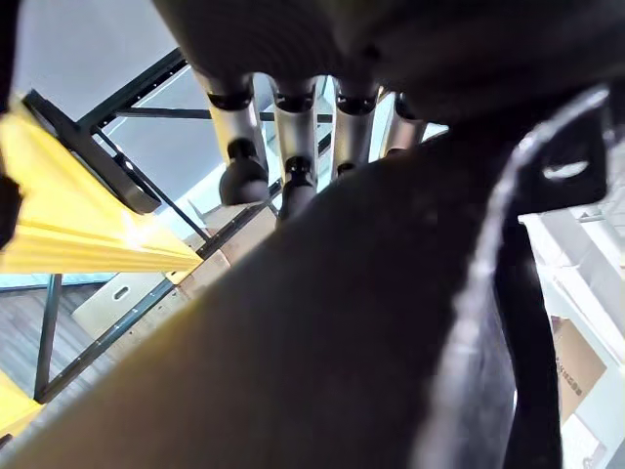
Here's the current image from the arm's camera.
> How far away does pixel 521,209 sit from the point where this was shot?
0.068 meters.
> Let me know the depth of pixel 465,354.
0.044 meters.
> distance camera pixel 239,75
0.062 meters.
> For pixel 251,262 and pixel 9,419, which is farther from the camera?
Pixel 9,419.
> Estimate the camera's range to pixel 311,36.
0.045 meters.
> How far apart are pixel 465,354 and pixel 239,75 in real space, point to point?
0.065 meters.
